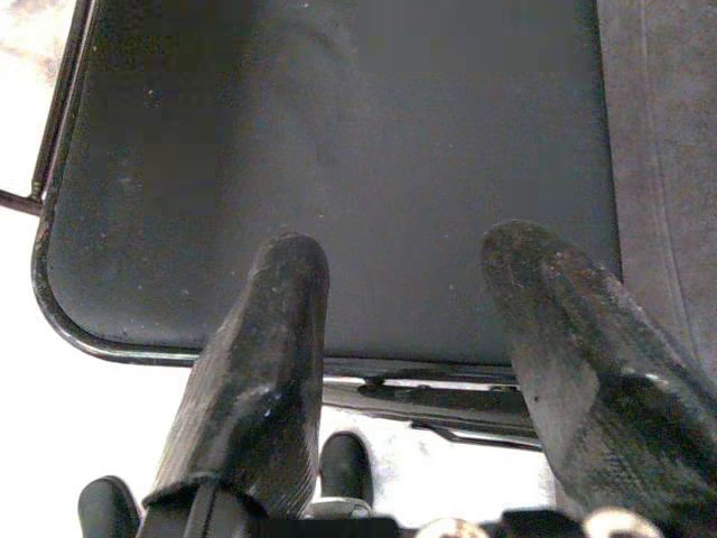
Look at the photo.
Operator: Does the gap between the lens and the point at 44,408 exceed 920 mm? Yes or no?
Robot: no
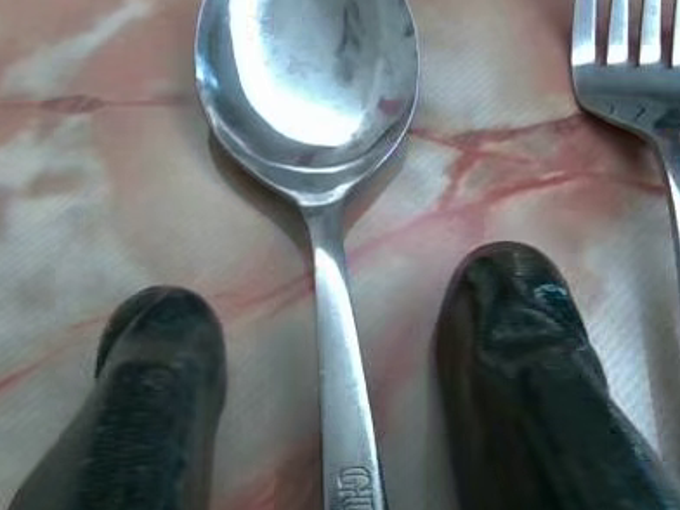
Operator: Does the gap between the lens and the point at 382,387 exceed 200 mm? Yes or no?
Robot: no
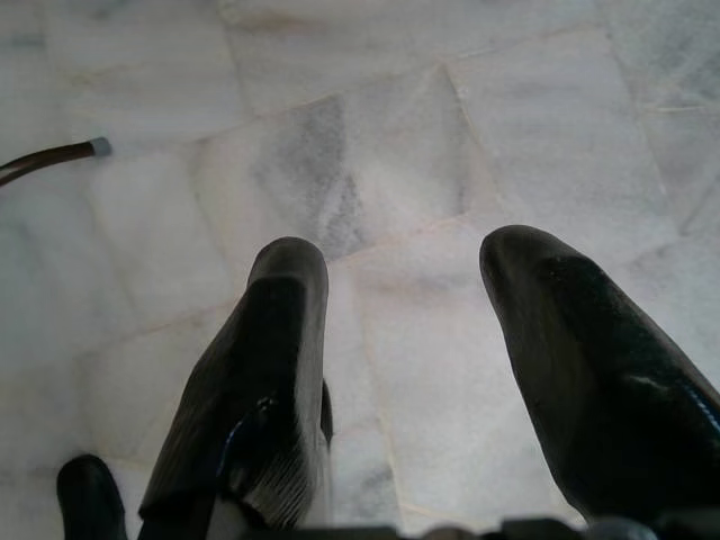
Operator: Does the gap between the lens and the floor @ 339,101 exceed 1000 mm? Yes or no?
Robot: no
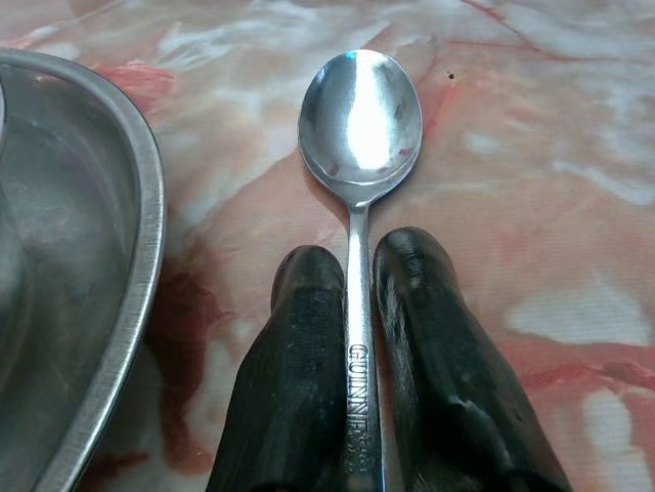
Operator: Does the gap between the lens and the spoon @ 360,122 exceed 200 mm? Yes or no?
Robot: no
